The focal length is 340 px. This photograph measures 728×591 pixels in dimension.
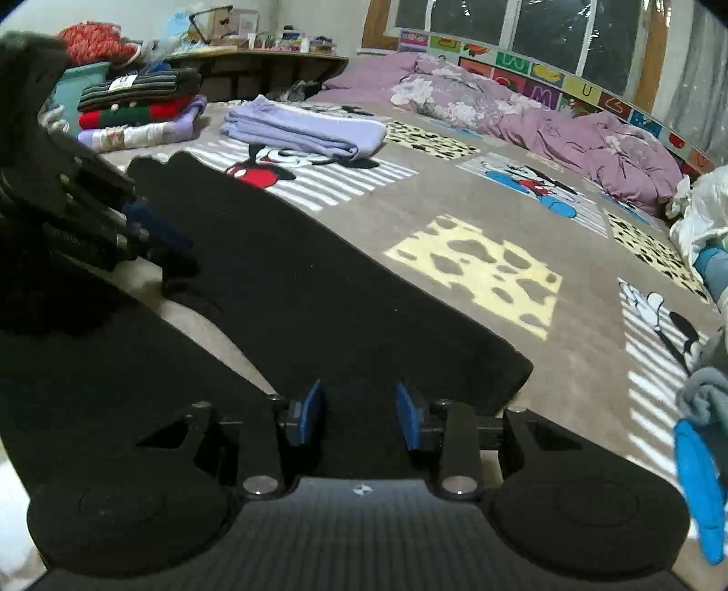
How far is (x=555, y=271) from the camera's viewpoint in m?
0.31

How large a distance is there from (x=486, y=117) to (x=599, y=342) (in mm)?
1191

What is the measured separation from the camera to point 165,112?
0.42 m

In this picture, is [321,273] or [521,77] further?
[521,77]

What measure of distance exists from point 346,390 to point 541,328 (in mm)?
168

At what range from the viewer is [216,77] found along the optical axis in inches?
63.41

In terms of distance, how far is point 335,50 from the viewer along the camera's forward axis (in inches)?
63.62

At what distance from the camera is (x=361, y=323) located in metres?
0.19

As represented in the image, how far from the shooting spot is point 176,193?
0.28m

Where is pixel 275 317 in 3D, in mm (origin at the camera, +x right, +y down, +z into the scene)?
(-48, 7, 189)

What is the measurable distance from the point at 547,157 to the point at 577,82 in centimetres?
57.0

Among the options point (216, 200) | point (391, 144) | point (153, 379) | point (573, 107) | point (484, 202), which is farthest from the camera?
point (573, 107)

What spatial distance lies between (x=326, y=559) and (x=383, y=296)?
17.5cm

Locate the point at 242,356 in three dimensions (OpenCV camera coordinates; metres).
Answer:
(-0.061, 0.026, 0.168)

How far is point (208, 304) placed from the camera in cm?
19.0

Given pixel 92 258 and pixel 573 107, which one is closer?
pixel 92 258

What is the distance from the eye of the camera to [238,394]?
0.439 feet

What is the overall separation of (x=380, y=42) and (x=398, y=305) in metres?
1.97

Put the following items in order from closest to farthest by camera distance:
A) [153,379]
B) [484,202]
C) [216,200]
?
[153,379]
[216,200]
[484,202]

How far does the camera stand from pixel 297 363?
0.550 ft

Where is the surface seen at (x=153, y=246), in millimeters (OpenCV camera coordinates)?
(-128, -37, 178)

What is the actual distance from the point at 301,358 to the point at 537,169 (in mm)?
897

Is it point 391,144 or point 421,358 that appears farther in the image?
point 391,144
